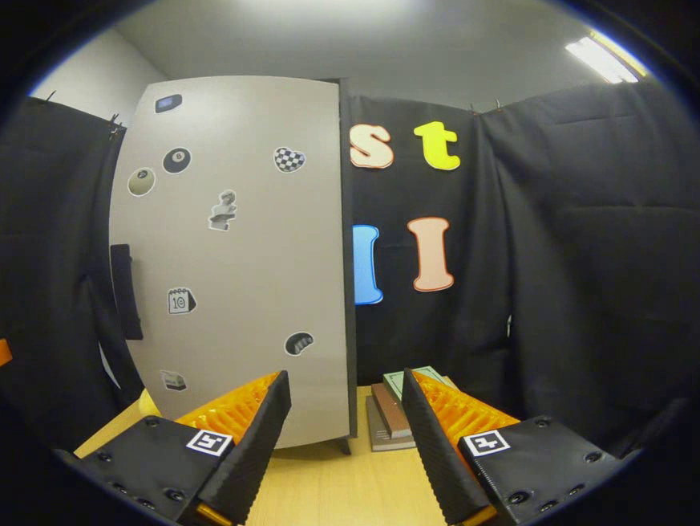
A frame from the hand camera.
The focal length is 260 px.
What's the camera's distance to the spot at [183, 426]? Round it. 6 centimetres
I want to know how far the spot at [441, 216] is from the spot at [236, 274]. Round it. 80 centimetres
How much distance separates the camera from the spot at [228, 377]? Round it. 33 centimetres
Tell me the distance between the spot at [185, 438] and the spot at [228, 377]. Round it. 33 centimetres
